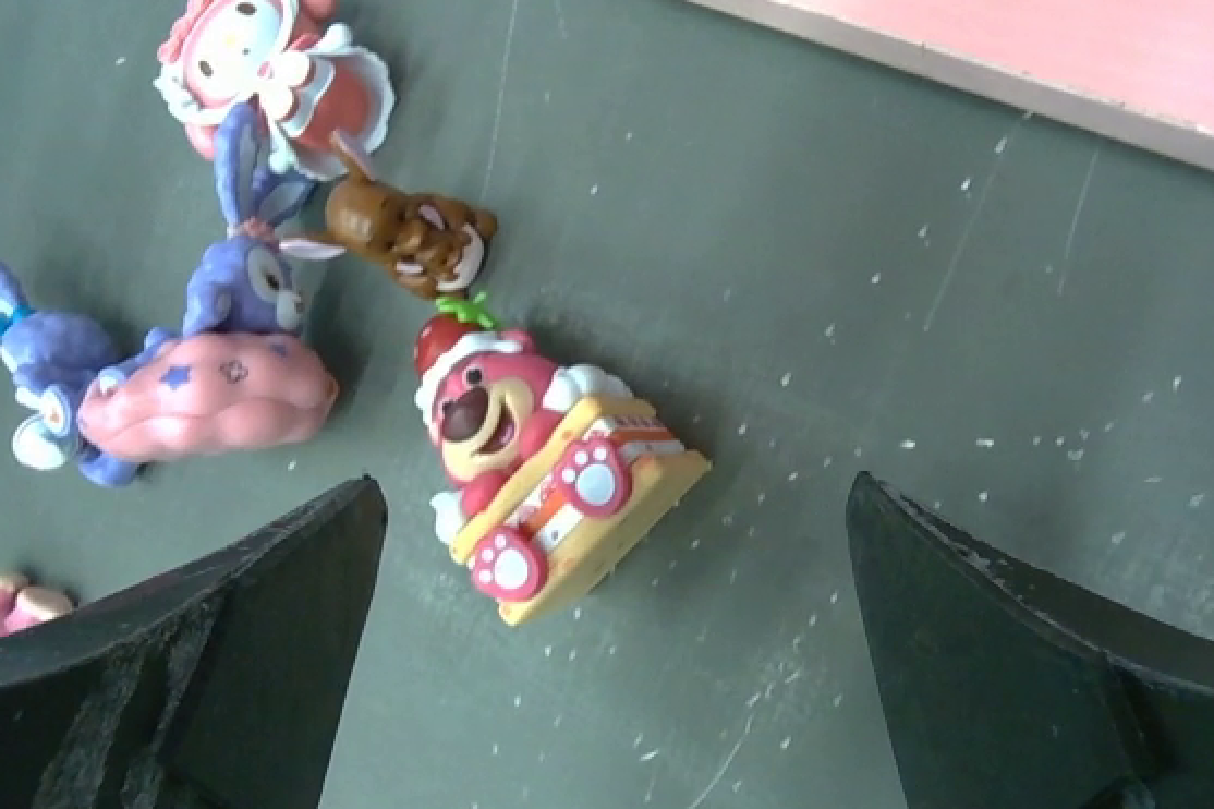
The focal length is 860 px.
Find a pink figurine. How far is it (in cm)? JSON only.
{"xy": [251, 35], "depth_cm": 22.9}
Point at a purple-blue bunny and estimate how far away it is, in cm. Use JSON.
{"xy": [240, 288], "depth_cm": 21.6}
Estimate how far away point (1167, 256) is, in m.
0.171
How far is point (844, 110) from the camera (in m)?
0.200
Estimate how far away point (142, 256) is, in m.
0.288
